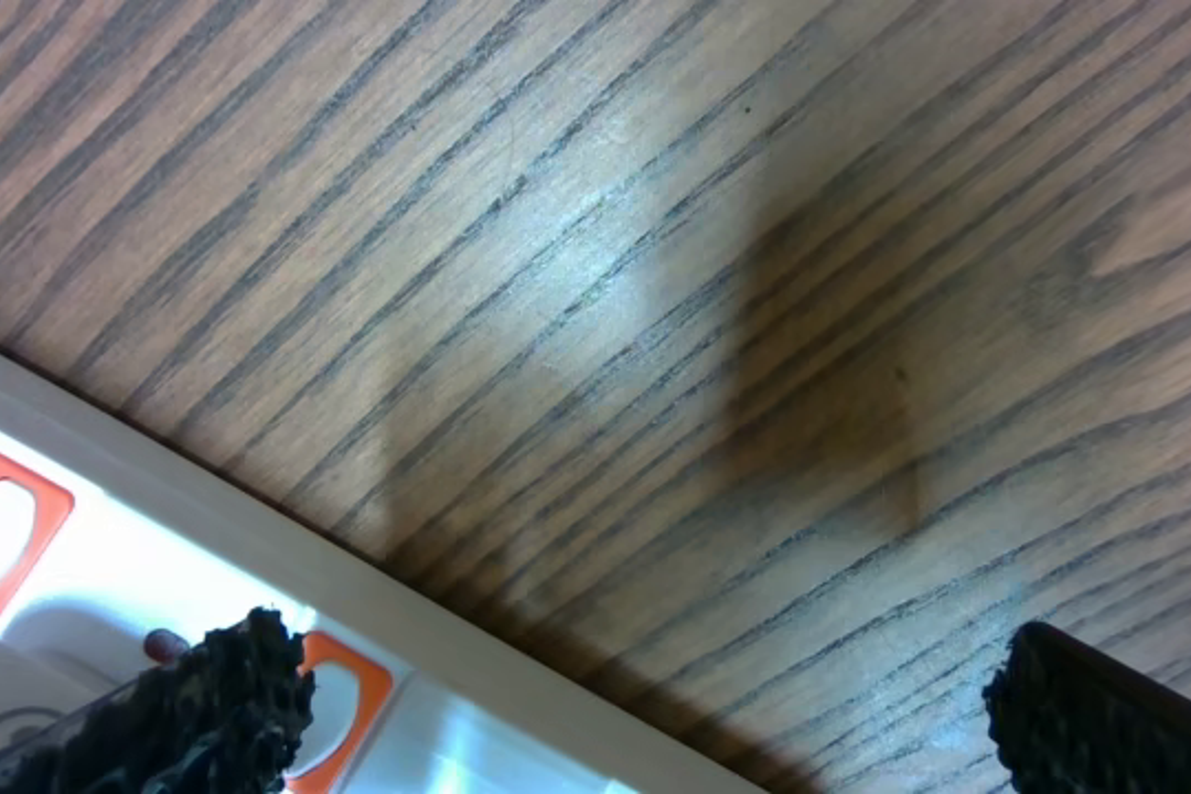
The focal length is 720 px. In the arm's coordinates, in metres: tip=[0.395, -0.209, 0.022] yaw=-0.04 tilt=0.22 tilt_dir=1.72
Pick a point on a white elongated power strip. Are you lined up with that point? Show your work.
White elongated power strip: at (451, 717)
Going straight down, the gripper lands at: (668, 564)
Offset right in the image ≈ -0.032 m
Offset up in the image ≈ -0.016 m
Image right, in the arm's axes = (cos(yaw), sin(yaw)) = (cos(-0.04), sin(-0.04)) = (0.999, -0.040)
Image up, in the arm's axes = (-sin(yaw), cos(yaw)) = (0.040, 0.999)
Move = offset right × image right + offset up × image up = -0.032 × (0.999, -0.040) + (-0.016) × (0.040, 0.999) = (-0.033, -0.015) m
Goal = tip + move = (0.395, -0.209) + (-0.033, -0.015) = (0.362, -0.224) m
Length of the move = √((-0.033)² + (-0.015)²) = 0.036 m
Lined up (within 0.02 m)? 0.036 ≥ 0.02, so no
